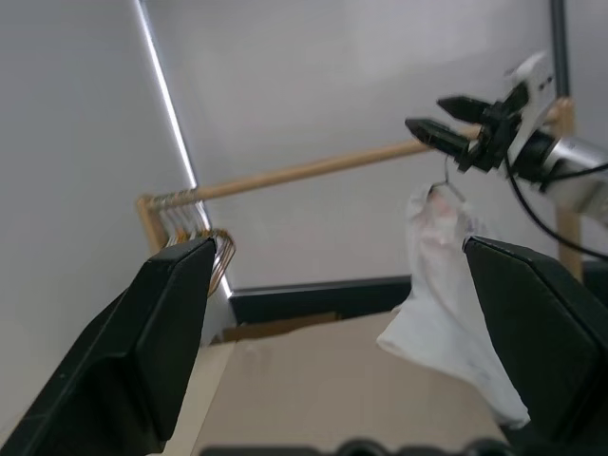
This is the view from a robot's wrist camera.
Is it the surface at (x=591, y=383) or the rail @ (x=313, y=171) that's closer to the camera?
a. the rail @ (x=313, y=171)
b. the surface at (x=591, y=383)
b
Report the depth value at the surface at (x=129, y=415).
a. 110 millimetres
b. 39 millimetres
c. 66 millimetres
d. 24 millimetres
c
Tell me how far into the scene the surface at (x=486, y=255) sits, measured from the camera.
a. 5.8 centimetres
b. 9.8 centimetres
b
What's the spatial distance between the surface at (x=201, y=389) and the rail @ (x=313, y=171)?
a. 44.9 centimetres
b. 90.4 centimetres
a
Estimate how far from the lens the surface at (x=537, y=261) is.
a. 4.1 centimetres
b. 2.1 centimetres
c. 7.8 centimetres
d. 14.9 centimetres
c
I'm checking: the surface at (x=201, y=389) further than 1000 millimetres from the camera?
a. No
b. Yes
a
